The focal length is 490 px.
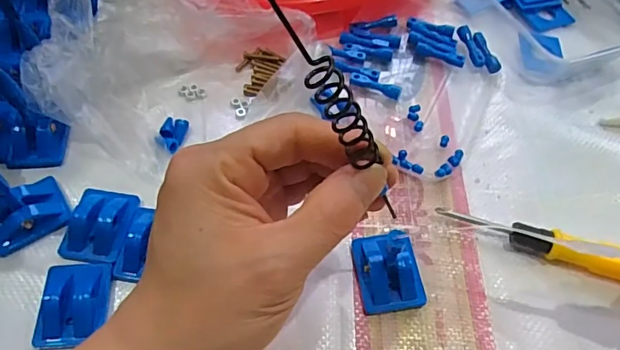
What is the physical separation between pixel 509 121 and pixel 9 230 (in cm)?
32.8

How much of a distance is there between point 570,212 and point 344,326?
162mm

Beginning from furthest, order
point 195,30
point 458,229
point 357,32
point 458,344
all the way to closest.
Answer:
point 357,32 > point 195,30 > point 458,229 > point 458,344

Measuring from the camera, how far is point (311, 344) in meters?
0.258

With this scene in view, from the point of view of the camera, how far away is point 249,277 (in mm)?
175

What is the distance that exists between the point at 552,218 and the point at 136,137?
0.886 ft

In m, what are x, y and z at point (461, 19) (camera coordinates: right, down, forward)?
(0.124, -0.126, 0.395)

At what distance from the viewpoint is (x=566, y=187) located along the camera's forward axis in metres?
0.316

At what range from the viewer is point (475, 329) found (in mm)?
265

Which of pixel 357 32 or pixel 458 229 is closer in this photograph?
pixel 458 229

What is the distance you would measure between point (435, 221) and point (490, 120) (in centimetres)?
9.5

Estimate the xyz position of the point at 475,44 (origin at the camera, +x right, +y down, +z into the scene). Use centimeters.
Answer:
(12.7, -10.0, 37.2)

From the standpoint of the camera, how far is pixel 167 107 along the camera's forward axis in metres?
0.336

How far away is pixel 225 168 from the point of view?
0.184m

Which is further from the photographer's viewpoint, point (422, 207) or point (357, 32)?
point (357, 32)

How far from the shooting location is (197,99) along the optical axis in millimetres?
344

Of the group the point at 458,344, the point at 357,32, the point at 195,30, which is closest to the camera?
the point at 458,344

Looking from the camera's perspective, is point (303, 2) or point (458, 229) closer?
point (458, 229)

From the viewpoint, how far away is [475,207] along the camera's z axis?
30.8 centimetres

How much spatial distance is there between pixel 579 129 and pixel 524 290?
0.133 m

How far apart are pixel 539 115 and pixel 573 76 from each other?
0.173ft

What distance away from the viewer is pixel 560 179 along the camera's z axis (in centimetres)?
31.9

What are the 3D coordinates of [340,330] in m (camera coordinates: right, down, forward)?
(0.017, 0.084, 0.263)
